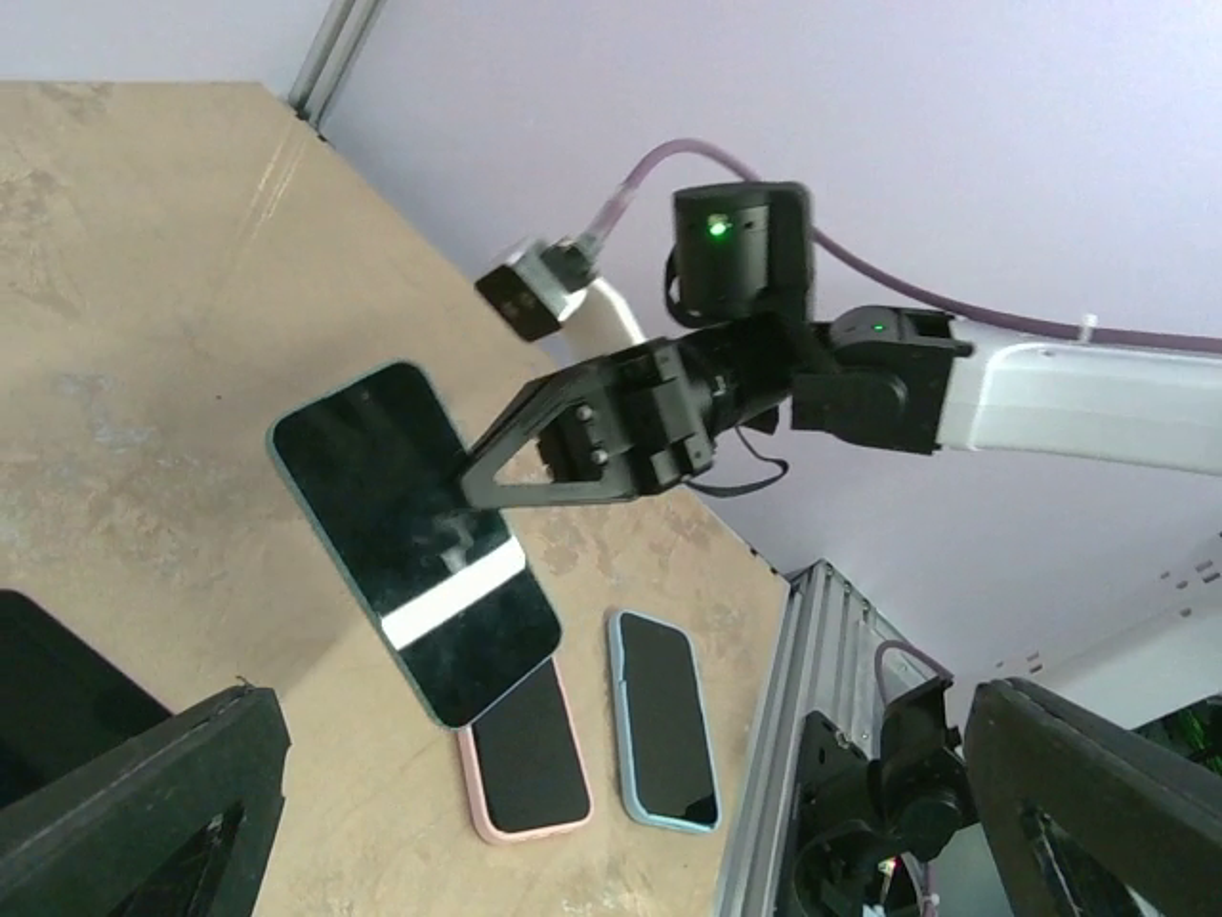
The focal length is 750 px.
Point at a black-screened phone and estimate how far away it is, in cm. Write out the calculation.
Location: (371, 453)
Endpoints: (337, 392), (505, 692)
Apparent size = √((505 − 337)² + (692 − 392)²) = 344 px
Actual size ≈ 14.2 cm
Depth = focal length × actual size / apparent size = 750 × 14.2 / 344 = 31.0 cm
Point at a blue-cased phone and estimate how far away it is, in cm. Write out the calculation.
Location: (669, 774)
Endpoints: (652, 619), (673, 828)
Apparent size = √((673 − 652)² + (828 − 619)²) = 210 px
Actual size ≈ 14.9 cm
Depth = focal length × actual size / apparent size = 750 × 14.9 / 210 = 53.2 cm
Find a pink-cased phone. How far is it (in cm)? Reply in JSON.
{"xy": [524, 768], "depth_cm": 41.7}
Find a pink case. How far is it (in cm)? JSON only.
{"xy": [482, 820], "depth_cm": 38.5}
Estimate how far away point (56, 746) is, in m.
0.291
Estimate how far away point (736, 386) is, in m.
0.383
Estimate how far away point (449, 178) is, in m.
0.757
